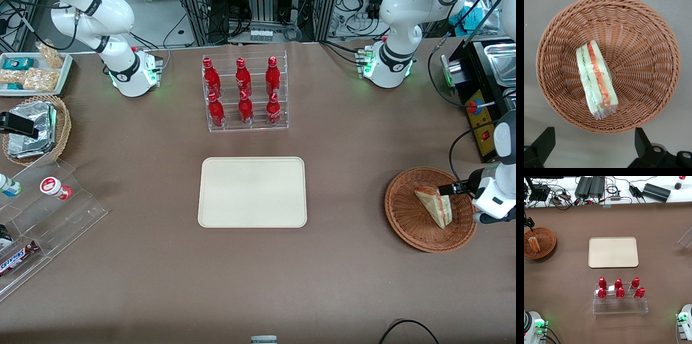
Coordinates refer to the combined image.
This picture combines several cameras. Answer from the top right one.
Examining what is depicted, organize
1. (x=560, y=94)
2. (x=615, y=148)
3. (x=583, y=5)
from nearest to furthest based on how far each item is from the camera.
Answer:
(x=583, y=5) < (x=560, y=94) < (x=615, y=148)

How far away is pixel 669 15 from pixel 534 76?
0.34m

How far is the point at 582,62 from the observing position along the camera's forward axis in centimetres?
26.7

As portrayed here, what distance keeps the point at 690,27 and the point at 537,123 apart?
18.34 inches

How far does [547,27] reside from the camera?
247 mm

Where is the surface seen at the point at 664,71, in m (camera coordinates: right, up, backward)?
(0.123, 0.028, -0.295)

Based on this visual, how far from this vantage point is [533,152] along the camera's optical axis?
0.348ft

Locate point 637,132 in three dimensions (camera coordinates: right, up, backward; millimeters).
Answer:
(29, -48, -132)

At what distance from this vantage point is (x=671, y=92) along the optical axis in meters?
0.29

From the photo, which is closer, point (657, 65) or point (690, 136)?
point (657, 65)

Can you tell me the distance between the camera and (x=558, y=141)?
16.67 inches

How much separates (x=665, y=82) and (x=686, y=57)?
0.262ft

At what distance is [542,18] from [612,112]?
251mm

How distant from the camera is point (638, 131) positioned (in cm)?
13.4

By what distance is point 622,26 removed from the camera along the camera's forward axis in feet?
0.94

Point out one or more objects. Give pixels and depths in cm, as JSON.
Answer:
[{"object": "basket", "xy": [650, 70], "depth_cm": 32.1}, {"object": "sandwich", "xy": [595, 80], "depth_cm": 24.1}]

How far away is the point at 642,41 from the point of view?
297mm

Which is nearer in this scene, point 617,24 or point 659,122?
point 617,24
